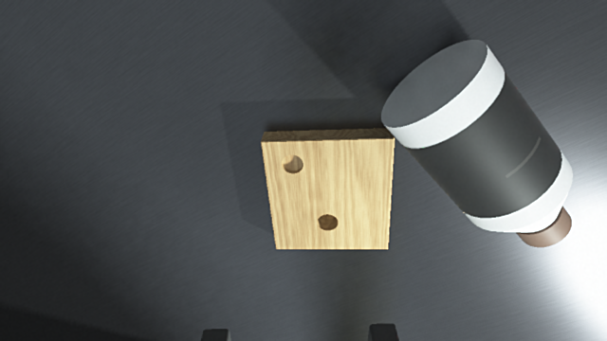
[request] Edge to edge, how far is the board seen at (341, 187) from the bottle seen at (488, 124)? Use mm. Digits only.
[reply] 9
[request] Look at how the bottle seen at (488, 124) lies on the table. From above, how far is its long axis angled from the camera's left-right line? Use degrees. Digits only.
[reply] 47
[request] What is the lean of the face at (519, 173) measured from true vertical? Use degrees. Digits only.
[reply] 75
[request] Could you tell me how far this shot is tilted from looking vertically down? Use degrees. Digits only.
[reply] 32
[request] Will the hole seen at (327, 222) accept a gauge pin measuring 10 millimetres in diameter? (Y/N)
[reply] Y.
